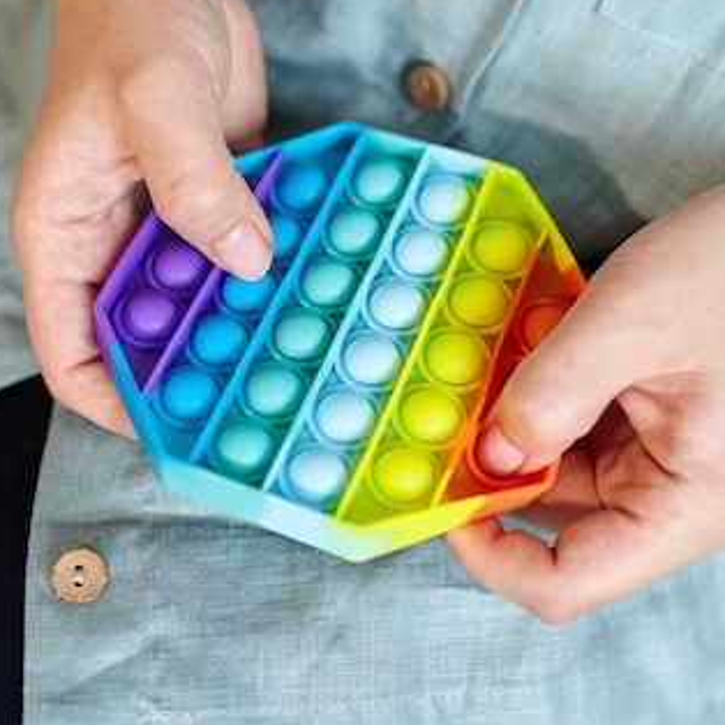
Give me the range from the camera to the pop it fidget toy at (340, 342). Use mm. 502 mm
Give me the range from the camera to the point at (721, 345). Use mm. 475 mm
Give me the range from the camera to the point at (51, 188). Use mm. 511 mm
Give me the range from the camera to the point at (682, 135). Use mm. 522 mm
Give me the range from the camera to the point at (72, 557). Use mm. 508 mm
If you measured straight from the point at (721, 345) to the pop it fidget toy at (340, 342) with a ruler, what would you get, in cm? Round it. 10 cm
